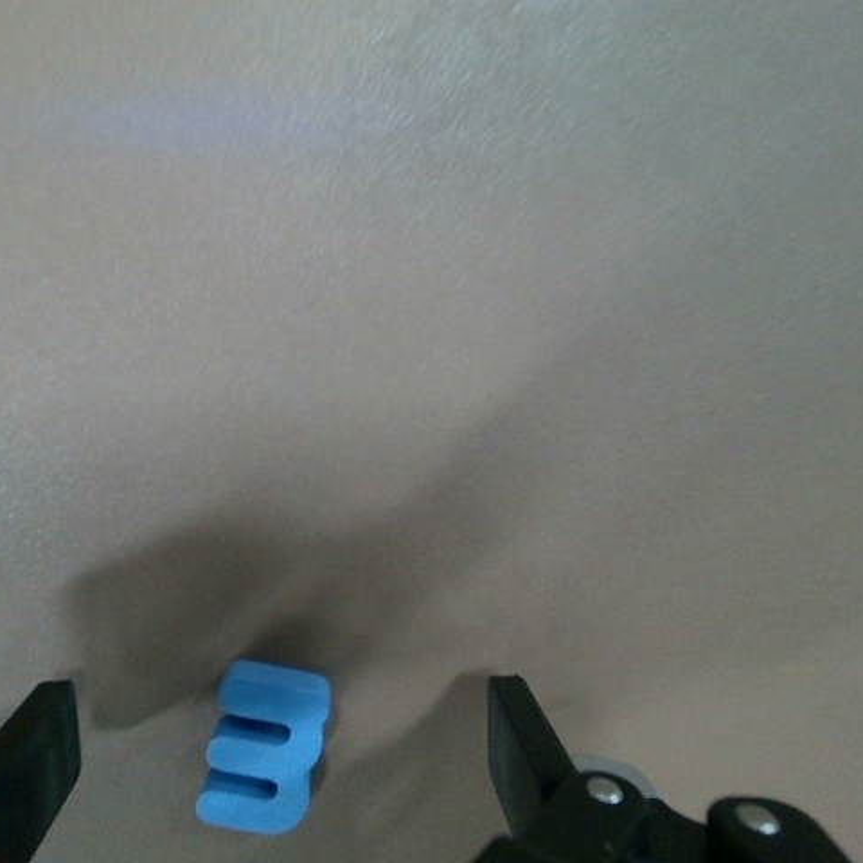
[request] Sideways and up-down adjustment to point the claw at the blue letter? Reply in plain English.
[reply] 0.2 cm to the left and 0.6 cm down to line up with the blue letter.
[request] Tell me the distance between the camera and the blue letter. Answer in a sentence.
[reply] It's about 15.0 cm away.
